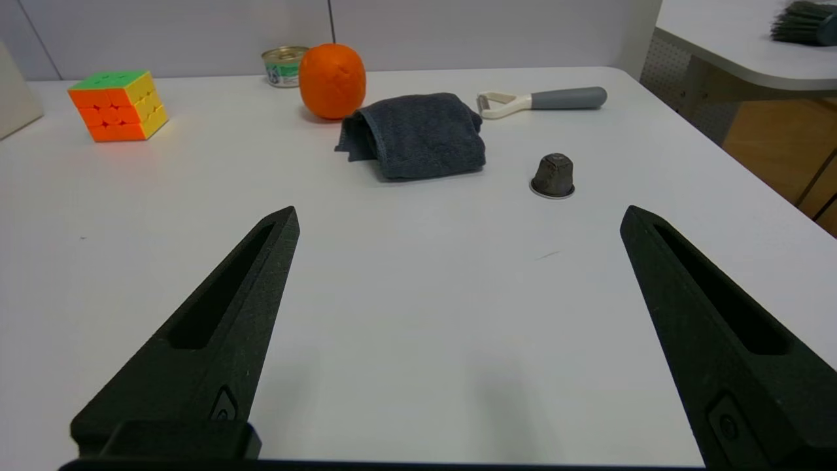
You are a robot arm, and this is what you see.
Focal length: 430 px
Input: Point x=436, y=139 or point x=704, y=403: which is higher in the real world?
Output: point x=704, y=403
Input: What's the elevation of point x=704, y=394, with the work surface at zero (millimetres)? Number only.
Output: 120
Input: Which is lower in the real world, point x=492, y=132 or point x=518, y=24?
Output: point x=492, y=132
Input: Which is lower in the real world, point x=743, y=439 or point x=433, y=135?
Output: point x=433, y=135
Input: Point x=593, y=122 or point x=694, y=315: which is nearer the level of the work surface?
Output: point x=593, y=122
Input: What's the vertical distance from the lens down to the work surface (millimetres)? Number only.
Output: 195
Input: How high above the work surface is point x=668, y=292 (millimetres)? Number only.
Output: 126
